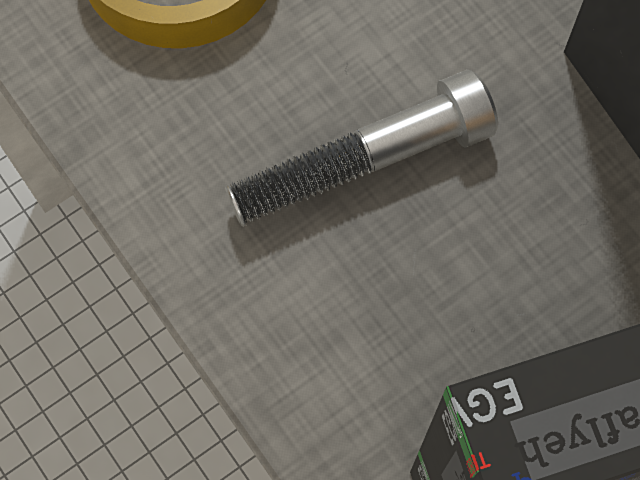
distance camera to point <249, 17>: 0.58 m
the bolt at pixel <372, 147> depth value: 0.53 m
point <122, 455> depth: 1.42 m
depth of point <53, 35>: 0.58 m
